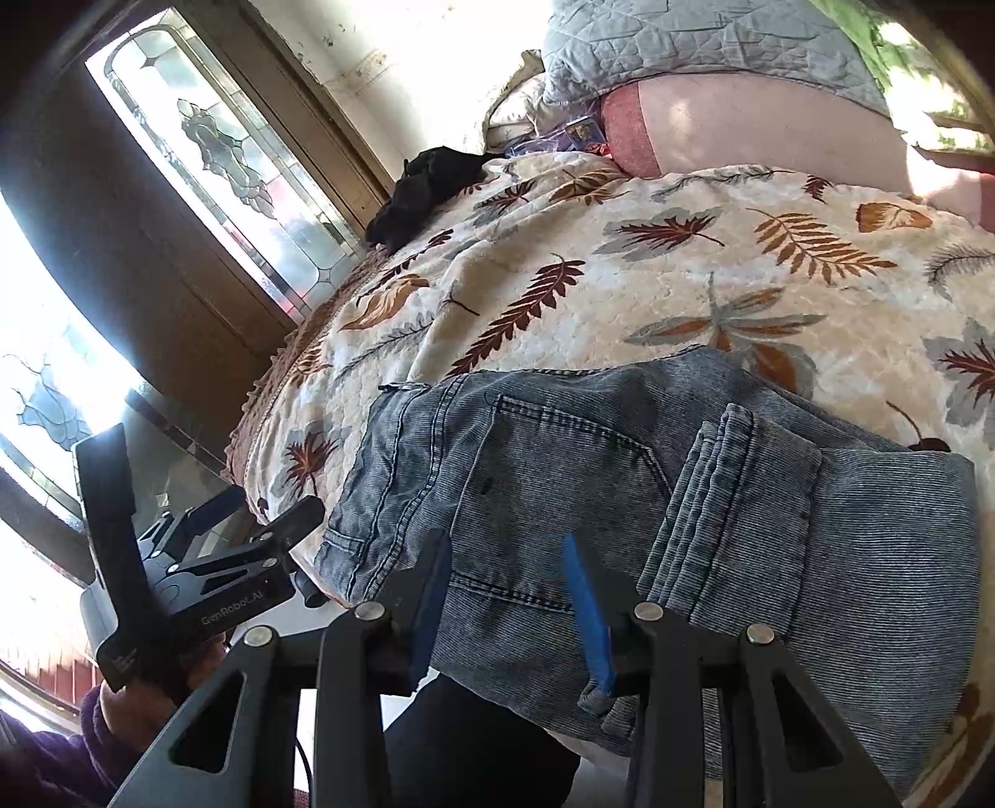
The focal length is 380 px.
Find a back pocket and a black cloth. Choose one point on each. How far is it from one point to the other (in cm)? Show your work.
Back pocket: at (551, 472), depth: about 20.8 cm
Black cloth: at (440, 172), depth: about 67.2 cm
Offset across the image: about 61.7 cm
Depth offset = 67.2 - 20.8 = 46.4 cm
Total distance = sqrt(offset across the image^2 + depth offset^2) = sqrt(61.7^2 + 46.4^2) = 77.2 cm
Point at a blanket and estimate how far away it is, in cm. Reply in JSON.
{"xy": [806, 296], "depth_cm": 23.3}
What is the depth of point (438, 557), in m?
0.100
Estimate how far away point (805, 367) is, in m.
0.207
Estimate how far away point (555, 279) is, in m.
0.388
